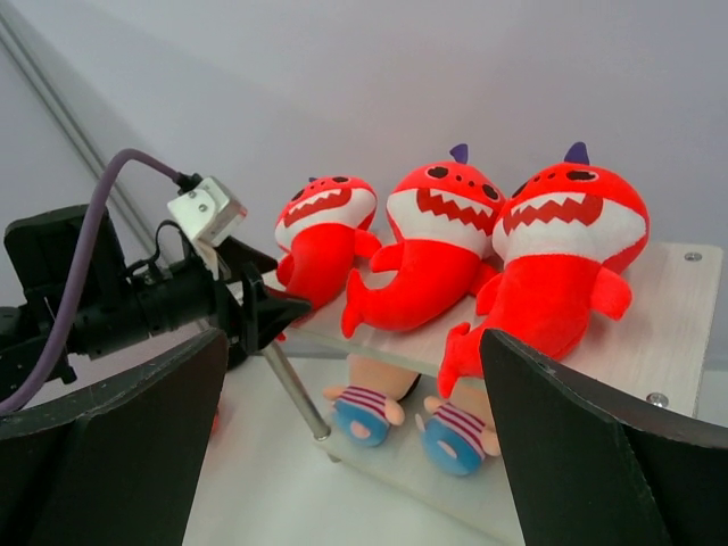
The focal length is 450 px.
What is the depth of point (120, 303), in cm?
35.1
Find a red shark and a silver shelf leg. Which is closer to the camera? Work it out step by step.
Red shark: pixel (572, 228), depth ~ 32.0 cm
Silver shelf leg: pixel (320, 421), depth ~ 70.4 cm
Compare the depths: 32.0 < 70.4
Closer to the camera: red shark
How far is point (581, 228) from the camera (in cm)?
32.0
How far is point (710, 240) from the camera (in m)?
0.571
